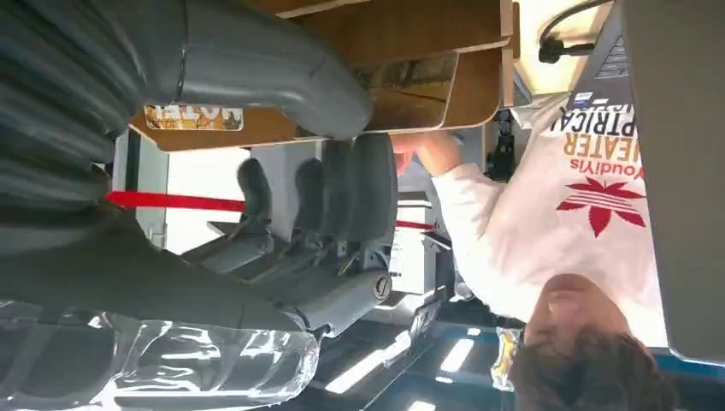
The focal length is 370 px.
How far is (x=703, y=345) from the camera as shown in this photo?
16.9 cm

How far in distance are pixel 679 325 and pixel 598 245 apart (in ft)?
1.581

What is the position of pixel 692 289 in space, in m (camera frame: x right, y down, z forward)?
(0.161, 0.040, 0.178)

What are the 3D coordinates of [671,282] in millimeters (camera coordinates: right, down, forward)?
(154, 37, 183)

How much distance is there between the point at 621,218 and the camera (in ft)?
1.937

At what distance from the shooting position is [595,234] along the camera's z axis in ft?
1.970

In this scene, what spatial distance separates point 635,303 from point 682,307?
48.4 cm

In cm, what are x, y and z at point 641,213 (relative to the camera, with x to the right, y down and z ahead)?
(44.2, 0.9, 58.1)

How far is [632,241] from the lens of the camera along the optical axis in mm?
580

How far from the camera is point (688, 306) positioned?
0.176 m

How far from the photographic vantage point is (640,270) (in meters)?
0.569

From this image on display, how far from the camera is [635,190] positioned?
23.14 inches

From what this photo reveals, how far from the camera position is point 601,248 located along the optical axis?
1.949 feet

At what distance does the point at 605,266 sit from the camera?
1.924ft
